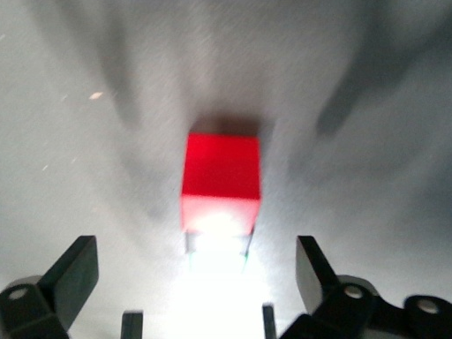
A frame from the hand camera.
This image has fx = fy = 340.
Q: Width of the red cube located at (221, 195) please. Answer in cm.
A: Approximately 3.2 centimeters.
